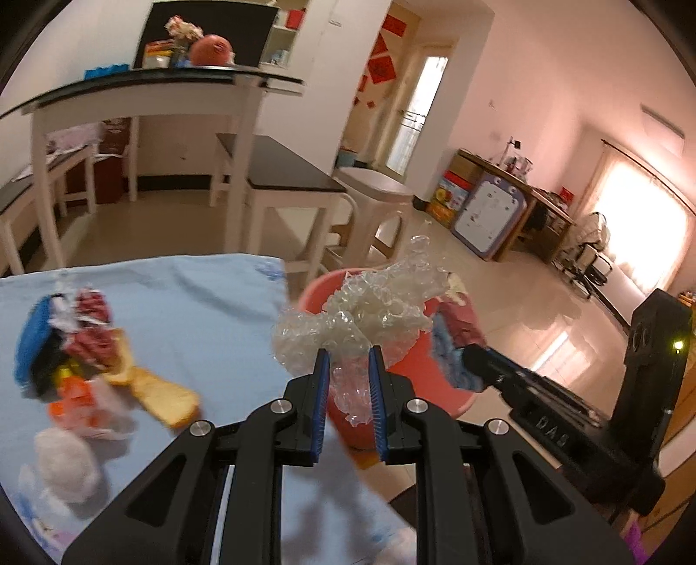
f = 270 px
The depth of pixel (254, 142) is 109 centimetres.
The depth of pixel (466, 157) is 216 centimetres.
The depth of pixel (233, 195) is 61 centimetres.
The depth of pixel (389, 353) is 13 centimetres.
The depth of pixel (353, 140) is 296 centimetres.
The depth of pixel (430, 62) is 225 centimetres.
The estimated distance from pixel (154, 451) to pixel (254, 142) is 129 centimetres.
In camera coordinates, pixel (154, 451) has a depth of 14 centimetres.
